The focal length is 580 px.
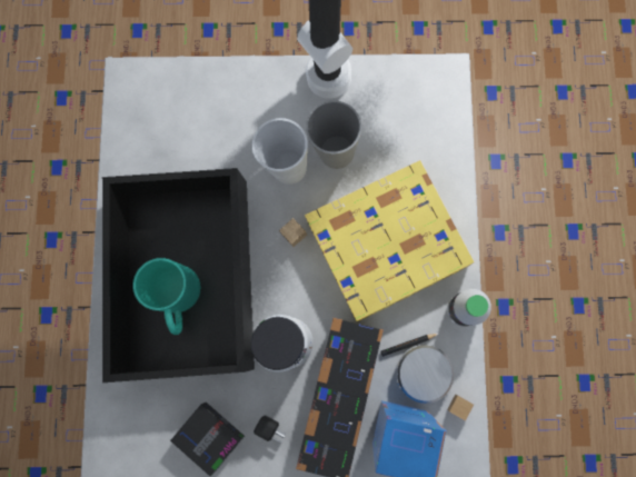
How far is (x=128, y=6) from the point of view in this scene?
6.692ft

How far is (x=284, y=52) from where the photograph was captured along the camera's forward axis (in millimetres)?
1971

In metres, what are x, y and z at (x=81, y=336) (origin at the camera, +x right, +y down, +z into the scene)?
(-0.724, 0.302, 1.852)

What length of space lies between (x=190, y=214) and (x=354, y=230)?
27.0 centimetres

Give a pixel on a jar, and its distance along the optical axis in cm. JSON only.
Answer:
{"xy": [281, 343], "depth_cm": 78.6}

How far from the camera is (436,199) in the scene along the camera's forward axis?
0.872 meters

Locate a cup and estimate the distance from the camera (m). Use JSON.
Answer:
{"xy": [281, 149], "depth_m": 0.940}

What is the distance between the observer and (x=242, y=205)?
90.6cm

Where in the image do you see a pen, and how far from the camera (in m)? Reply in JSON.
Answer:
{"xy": [407, 345], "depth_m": 0.880}

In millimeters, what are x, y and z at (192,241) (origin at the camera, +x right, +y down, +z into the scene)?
(-197, 6, 941)

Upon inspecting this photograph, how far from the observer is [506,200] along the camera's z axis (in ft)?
5.993

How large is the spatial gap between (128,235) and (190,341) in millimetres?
197

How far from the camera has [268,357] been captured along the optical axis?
0.784 metres

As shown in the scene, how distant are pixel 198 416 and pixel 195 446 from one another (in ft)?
0.139

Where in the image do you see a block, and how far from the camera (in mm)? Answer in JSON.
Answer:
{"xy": [292, 232], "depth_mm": 904}

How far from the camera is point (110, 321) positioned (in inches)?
33.74

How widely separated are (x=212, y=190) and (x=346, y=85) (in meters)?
0.276

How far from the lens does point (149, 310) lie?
92.6 cm
